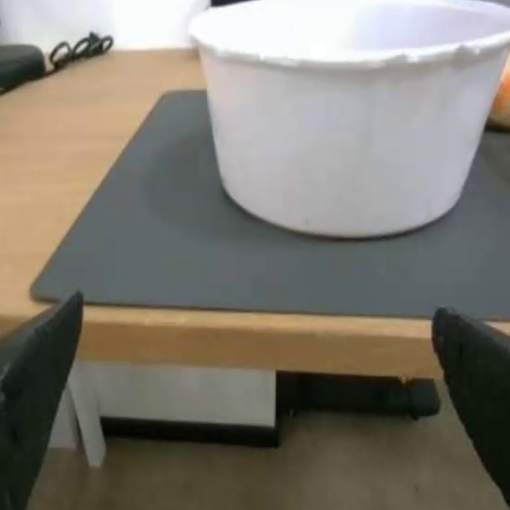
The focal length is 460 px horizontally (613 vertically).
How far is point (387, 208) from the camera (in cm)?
29.8
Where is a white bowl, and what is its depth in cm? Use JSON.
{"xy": [350, 98], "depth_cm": 25.6}
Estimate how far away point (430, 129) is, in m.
0.273
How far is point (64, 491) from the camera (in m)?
1.174
